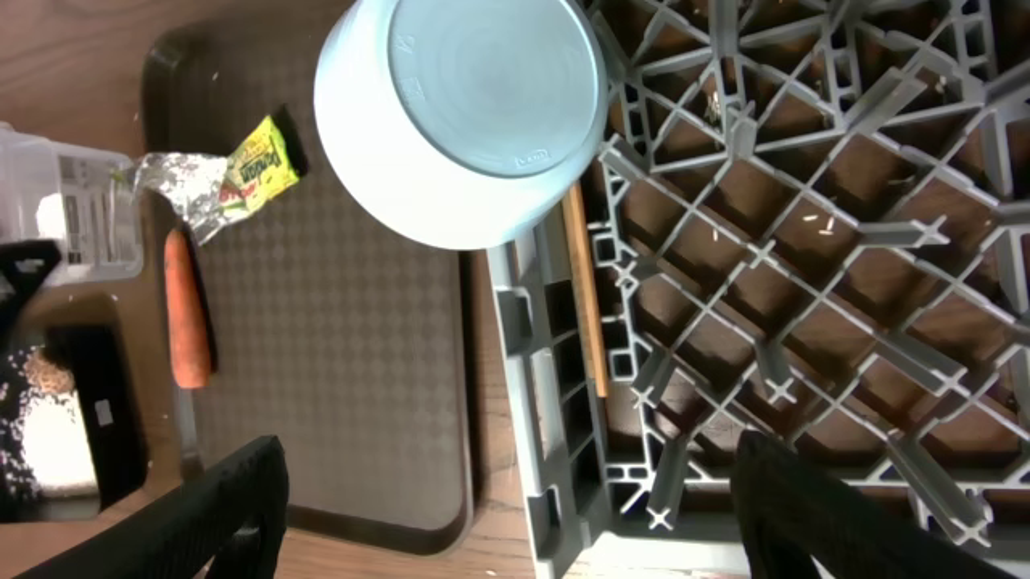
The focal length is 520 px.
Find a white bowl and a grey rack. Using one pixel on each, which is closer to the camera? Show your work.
White bowl: pixel (462, 82), depth ≈ 18.0 cm
Grey rack: pixel (599, 488), depth ≈ 30.5 cm
Depths: 18.0 < 30.5
Answer: white bowl
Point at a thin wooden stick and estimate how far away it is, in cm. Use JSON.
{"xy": [588, 314], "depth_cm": 29.2}
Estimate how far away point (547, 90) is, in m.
0.192
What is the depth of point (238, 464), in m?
0.087
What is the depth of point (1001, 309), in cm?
23.1
